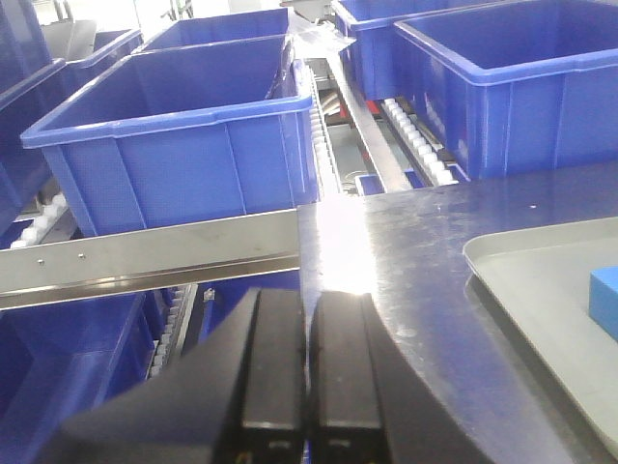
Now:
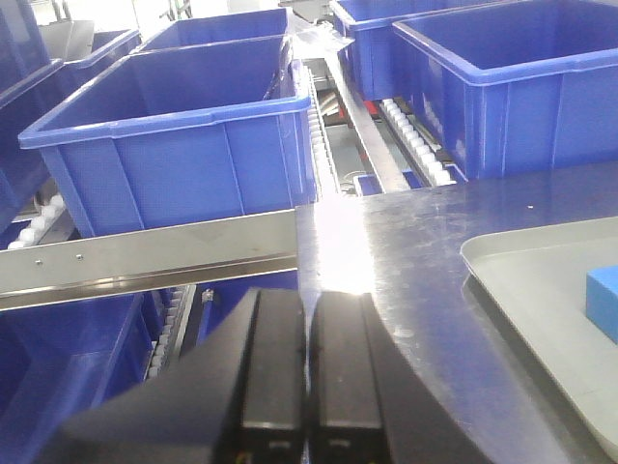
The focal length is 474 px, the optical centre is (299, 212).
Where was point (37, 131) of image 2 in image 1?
[39, 131]
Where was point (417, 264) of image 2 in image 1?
[420, 264]
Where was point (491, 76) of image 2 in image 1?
[493, 76]
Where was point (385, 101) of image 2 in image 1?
[387, 101]
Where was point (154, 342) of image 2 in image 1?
[155, 341]
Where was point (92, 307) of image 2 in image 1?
[93, 307]
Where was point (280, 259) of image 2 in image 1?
[282, 259]
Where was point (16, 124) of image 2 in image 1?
[18, 123]
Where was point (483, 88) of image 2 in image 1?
[485, 88]
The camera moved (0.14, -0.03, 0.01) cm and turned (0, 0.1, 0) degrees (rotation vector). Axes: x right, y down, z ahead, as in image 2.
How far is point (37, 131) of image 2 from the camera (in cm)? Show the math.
Match in image 1: (39, 131)
Lens distortion: small
Without the rotation = (39, 131) rotated by (0, -0.1, 0) degrees = (38, 131)
Disparity in x = 38 - 37 = 1 px, too small to triangulate
Depth by eye ≈ 57.6 cm
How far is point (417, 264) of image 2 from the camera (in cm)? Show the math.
Match in image 1: (420, 264)
Lens distortion: small
Without the rotation = (420, 264) rotated by (0, -0.1, 0) degrees = (419, 264)
Disparity in x = 419 - 417 = 2 px, too small to triangulate
Depth by eye ≈ 43.9 cm
